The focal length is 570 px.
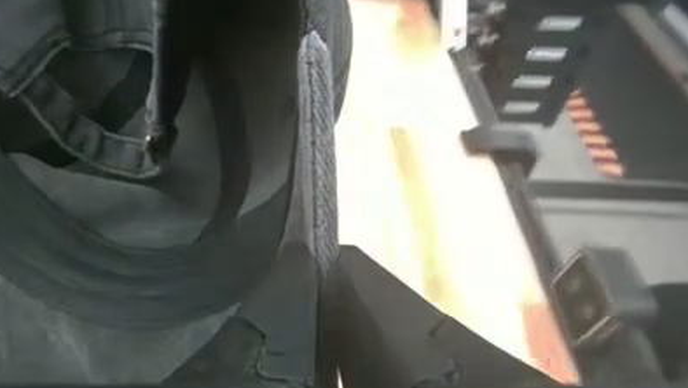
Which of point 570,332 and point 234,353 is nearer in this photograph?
point 234,353

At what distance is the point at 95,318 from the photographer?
0.150m

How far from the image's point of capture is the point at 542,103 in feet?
2.568

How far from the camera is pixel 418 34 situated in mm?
597

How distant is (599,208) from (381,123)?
1394mm

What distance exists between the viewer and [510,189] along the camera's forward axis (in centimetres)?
45.3

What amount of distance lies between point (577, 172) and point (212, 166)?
179.3cm

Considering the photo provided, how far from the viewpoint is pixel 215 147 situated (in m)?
0.163

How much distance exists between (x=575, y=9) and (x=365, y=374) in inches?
27.69

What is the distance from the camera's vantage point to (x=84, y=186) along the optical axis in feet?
0.551

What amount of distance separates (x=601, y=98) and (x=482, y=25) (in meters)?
1.603

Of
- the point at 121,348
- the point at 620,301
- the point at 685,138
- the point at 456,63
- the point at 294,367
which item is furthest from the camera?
the point at 685,138

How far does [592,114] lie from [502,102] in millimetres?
1422

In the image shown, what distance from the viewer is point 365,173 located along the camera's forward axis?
0.442 meters

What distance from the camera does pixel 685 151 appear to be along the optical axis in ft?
6.407

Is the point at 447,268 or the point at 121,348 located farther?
the point at 447,268

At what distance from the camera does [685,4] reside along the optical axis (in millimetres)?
2570

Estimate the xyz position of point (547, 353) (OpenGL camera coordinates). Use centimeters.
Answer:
(12.0, -9.5, -35.8)

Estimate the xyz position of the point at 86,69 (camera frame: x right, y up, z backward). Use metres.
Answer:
(-0.084, 0.041, -0.175)

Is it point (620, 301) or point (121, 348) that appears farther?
point (620, 301)

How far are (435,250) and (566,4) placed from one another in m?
0.430

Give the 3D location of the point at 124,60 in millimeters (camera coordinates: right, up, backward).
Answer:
(-71, 44, -176)

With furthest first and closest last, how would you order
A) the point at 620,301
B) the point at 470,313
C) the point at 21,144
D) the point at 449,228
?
the point at 449,228 → the point at 470,313 → the point at 620,301 → the point at 21,144
